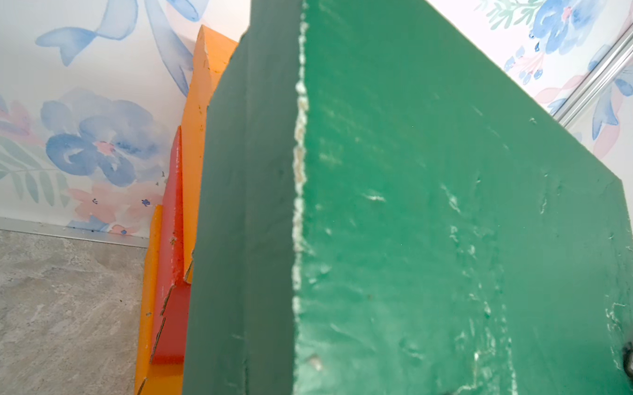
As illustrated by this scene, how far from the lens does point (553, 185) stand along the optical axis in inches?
7.08

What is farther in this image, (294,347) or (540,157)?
(540,157)

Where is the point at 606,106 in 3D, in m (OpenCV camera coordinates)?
(0.611, -0.181, 0.612)

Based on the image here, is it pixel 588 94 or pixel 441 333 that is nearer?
pixel 441 333

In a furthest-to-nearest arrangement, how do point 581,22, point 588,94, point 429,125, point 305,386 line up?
point 588,94, point 581,22, point 429,125, point 305,386

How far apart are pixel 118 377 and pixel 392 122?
1.518 ft

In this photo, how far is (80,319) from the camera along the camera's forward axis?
1.441 ft

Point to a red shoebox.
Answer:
[172, 240]

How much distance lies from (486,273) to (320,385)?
8.3 cm

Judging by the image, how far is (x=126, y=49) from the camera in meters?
0.45

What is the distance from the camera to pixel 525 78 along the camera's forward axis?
597 millimetres

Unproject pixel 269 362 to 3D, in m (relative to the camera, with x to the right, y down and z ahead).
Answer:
(-0.011, 0.039, 0.076)

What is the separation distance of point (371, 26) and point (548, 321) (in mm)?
149

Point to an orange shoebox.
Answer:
[202,95]

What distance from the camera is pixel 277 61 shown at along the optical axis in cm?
9.9

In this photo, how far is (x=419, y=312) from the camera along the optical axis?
3.55 inches

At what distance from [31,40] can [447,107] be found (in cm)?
49.7

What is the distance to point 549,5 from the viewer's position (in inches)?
20.56

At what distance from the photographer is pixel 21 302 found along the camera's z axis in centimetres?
42.7
